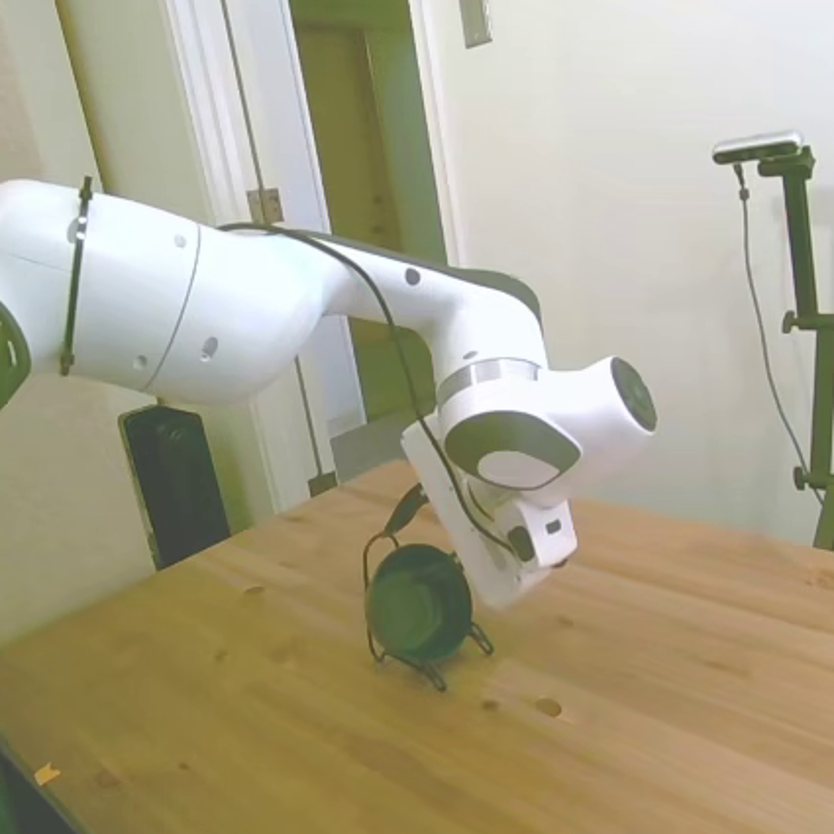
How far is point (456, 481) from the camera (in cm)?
74.5
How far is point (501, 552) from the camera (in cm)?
72.1
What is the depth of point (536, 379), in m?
0.594
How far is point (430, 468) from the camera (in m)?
0.762
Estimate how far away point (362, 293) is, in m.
0.582
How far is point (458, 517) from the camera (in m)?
0.746
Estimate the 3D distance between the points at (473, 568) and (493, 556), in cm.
2.9
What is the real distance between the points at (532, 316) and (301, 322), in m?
0.224
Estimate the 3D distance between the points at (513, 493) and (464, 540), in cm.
10.2
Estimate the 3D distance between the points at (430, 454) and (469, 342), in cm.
19.0
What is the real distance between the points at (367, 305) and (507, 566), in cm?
28.2
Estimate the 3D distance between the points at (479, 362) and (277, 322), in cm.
17.7
